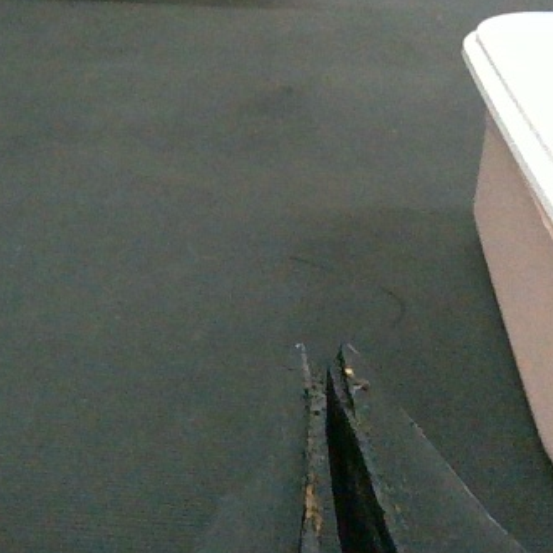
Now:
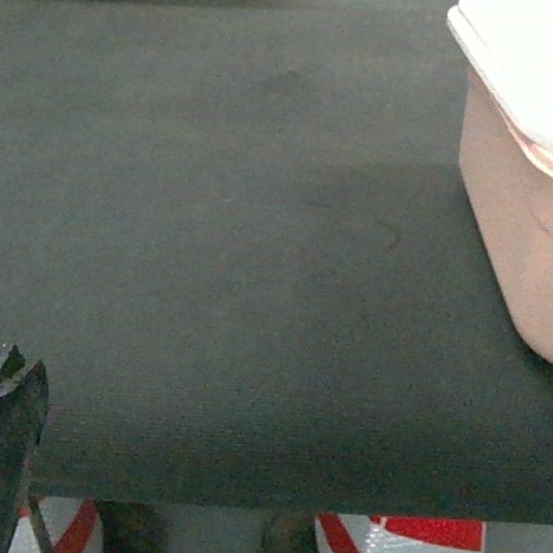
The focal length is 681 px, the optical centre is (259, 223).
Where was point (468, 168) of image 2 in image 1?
[484, 223]
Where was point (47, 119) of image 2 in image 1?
[11, 150]
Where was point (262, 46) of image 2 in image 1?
[255, 54]
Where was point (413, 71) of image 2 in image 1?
[421, 85]
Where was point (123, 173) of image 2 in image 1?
[89, 221]
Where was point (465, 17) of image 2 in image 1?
[485, 52]
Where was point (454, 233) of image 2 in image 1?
[468, 303]
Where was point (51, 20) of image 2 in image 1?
[27, 24]
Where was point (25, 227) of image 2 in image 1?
out of view
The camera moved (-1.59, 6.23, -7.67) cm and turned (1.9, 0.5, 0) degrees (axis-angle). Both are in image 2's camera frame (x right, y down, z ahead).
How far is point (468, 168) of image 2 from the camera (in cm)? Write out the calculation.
Same point in image 1: (484, 223)
Lens distortion: small
Corrected for the turn = (484, 223) rotated by (-1.9, -0.5, 0) degrees = (478, 246)
Shift in y = 246 − 168 = 78 px
Pixels from centre = 246 − 223 = 23 px
Depth = (focal length × move down − pixels from centre × move ahead) ÷ shift = (681 × 6.23 − 23 × (-7.67)) ÷ 78 = (4242.63 − (-176.41)) ÷ 78 = 4419.04 ÷ 78 = 56.7 cm
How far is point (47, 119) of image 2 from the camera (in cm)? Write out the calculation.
Same point in image 1: (11, 150)
Lens distortion: small
Corrected for the turn = (11, 150) rotated by (-1.9, -0.5, 0) degrees = (5, 173)
Shift in y = 173 − 119 = 54 px
Pixels from centre = 173 − 223 = -50 px
Depth = (focal length × move down − pixels from centre × move ahead) ÷ shift = (681 × 6.23 − (-50) × (-7.67)) ÷ 54 = (4242.63 − 383.5) ÷ 54 = 3859.13 ÷ 54 = 71.5 cm
